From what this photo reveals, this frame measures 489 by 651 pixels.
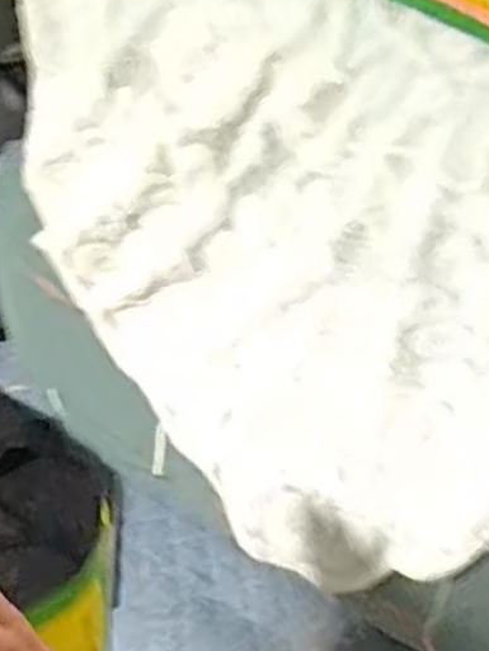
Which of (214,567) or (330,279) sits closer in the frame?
(330,279)

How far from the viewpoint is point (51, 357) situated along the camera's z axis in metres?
1.11

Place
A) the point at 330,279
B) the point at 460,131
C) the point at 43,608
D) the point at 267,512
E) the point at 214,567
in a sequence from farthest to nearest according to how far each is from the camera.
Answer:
the point at 214,567, the point at 267,512, the point at 330,279, the point at 460,131, the point at 43,608

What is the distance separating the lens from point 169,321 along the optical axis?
2.566ft

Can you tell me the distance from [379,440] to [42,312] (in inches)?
19.06

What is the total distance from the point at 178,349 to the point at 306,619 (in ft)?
0.99

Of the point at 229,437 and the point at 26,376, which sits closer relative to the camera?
the point at 229,437

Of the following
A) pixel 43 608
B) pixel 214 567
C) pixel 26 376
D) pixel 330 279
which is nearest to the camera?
pixel 43 608

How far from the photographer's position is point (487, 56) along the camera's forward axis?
25.12 inches

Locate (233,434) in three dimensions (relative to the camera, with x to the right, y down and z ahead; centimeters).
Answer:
(-0.9, 9.1, 76.5)

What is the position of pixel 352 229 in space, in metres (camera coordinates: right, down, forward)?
(0.080, -0.071, 0.689)

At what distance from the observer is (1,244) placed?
0.95m

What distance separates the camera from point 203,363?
76.9 cm

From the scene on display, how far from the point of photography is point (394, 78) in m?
0.65

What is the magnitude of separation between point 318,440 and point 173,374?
5.60 inches

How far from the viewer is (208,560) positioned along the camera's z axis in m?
0.93

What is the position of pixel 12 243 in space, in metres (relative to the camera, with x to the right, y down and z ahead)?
(-0.227, -0.079, 0.951)

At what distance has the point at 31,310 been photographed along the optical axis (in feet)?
3.42

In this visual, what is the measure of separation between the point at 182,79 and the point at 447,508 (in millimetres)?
386

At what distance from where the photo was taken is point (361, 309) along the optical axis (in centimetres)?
69.8

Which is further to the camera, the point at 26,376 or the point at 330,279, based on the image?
the point at 26,376

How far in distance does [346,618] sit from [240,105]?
47.5 centimetres

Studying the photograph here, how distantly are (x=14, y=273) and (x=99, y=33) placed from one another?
0.30m
